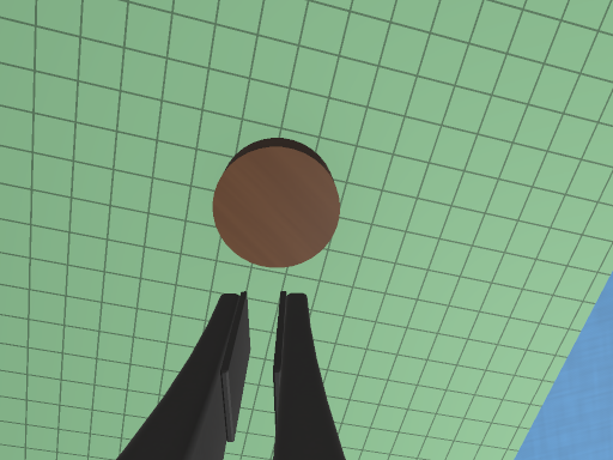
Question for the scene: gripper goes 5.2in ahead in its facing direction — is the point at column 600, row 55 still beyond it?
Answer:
No
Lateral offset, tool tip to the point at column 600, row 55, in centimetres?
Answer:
Right 12.6cm
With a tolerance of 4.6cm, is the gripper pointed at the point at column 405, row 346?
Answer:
No
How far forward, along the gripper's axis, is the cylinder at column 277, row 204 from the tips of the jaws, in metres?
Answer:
0.068m
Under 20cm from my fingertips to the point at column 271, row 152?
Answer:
Yes
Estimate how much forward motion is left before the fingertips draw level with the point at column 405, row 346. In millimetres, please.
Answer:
90mm
